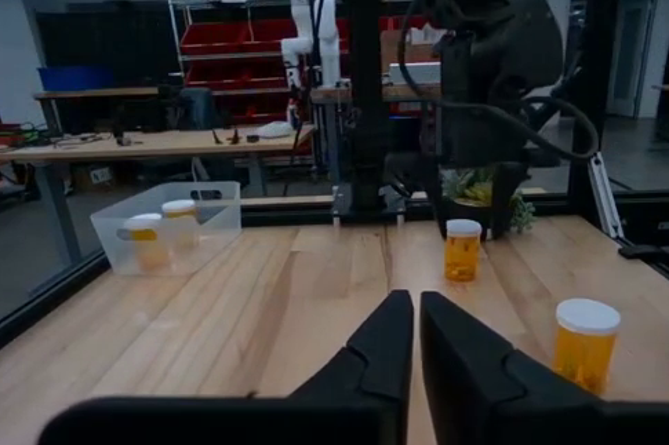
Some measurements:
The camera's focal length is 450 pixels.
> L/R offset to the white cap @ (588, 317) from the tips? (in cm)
right: 14.6 centimeters
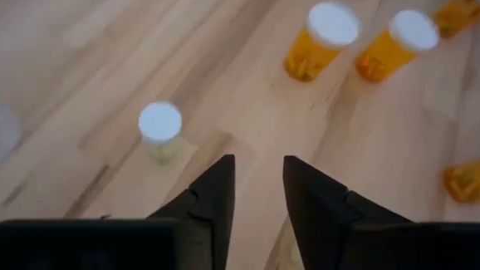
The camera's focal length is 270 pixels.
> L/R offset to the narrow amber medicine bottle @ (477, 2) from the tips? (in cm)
right: 26.5 centimeters
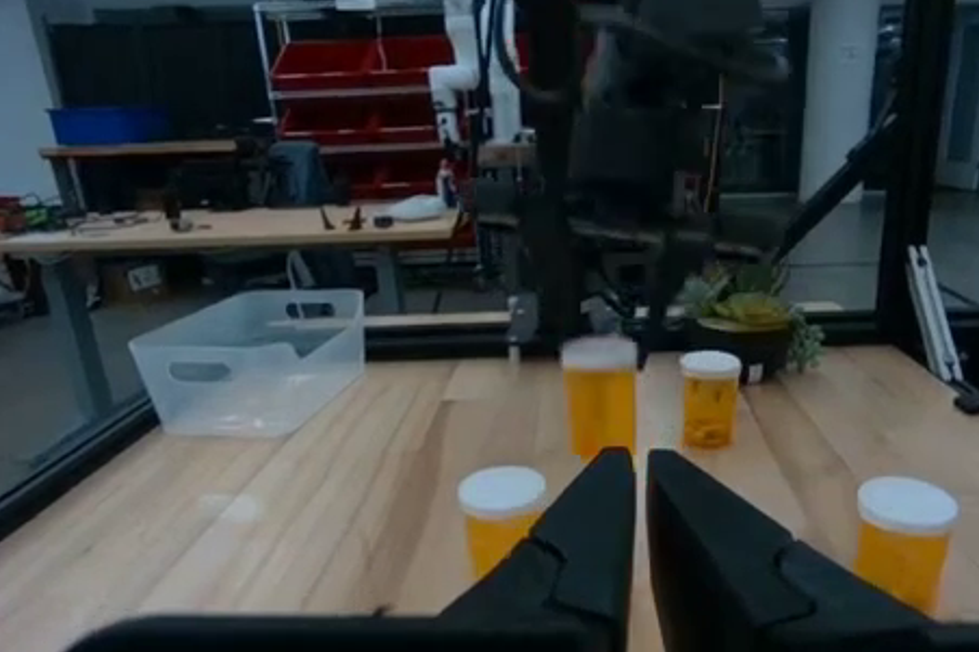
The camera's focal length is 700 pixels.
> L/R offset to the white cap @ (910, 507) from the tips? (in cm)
right: 14.6 centimeters
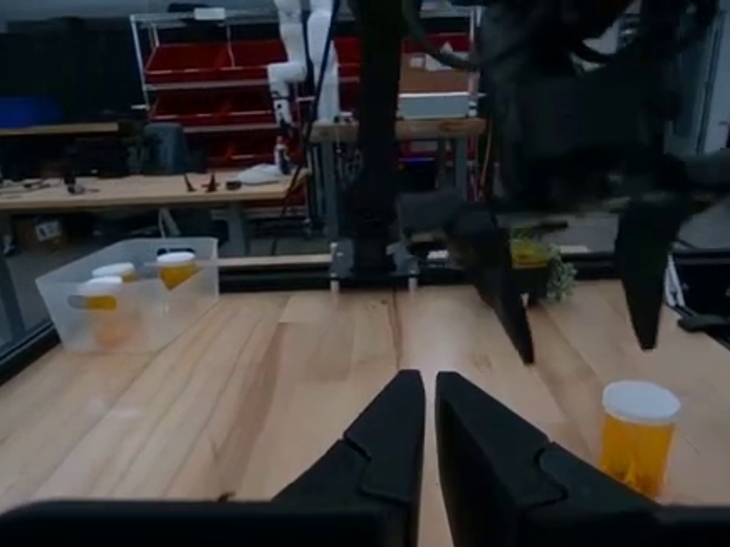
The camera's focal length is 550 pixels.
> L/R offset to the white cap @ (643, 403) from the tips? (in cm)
right: 14.8 centimeters
